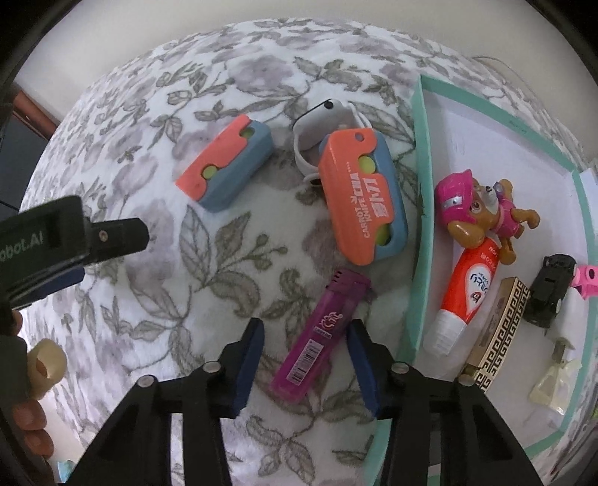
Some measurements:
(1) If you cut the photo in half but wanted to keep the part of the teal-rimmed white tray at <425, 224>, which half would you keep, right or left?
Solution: Right.
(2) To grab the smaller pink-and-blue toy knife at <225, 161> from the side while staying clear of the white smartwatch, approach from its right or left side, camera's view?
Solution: Left.
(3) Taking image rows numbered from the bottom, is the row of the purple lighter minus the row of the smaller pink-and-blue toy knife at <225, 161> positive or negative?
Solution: Negative.
